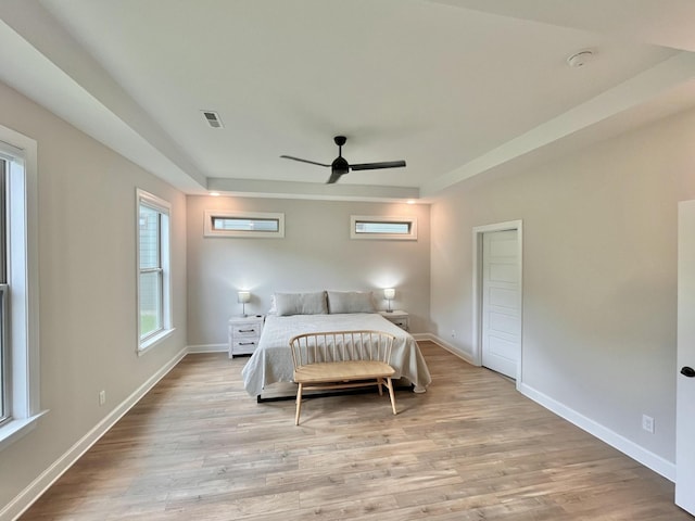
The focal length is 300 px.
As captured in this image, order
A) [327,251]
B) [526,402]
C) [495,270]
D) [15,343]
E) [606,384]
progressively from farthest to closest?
[327,251] > [495,270] > [526,402] > [606,384] > [15,343]

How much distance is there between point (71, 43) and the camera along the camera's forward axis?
1712 millimetres

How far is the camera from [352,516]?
183 cm

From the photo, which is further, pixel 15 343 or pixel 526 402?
pixel 526 402

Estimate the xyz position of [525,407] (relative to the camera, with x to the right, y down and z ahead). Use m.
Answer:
(1.89, 1.56, 3.20)

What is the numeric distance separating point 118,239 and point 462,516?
3643 mm

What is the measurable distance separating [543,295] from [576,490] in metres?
1.79

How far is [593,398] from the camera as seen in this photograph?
8.93 feet

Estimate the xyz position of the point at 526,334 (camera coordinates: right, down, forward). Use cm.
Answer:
(207, 86, 350)

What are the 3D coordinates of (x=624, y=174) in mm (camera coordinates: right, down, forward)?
(2275, -708, 2473)

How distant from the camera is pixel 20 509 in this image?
182cm

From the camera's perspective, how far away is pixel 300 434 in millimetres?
2686

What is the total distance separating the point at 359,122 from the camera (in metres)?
2.79

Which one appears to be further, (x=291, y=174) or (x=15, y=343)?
(x=291, y=174)

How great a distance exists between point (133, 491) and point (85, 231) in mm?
1979

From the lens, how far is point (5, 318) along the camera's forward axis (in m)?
1.85

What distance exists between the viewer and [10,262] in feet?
6.10

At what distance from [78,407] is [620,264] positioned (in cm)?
452

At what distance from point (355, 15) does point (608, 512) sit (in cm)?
326

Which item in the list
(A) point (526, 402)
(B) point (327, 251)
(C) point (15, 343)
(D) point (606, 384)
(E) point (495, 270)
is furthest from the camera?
(B) point (327, 251)

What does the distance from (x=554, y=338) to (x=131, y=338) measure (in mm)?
4454

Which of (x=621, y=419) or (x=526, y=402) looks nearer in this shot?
(x=621, y=419)

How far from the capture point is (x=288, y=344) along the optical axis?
3.32 meters
